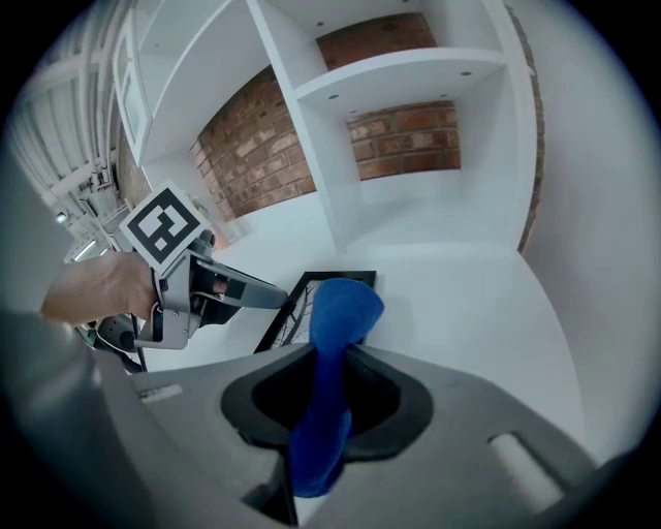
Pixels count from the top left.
Question: Tell me the distance from the camera to the point at [346, 360].
A. 9.3 cm B. 15.9 cm
Answer: A

Question: Report the depth value at the point at [346, 268].
A. 68.6 cm B. 41.0 cm C. 114.8 cm D. 24.5 cm
Answer: D

Question: Can you tell how far the point at [206, 268] is from the camera?
A. 6.8 cm B. 13.1 cm
Answer: B

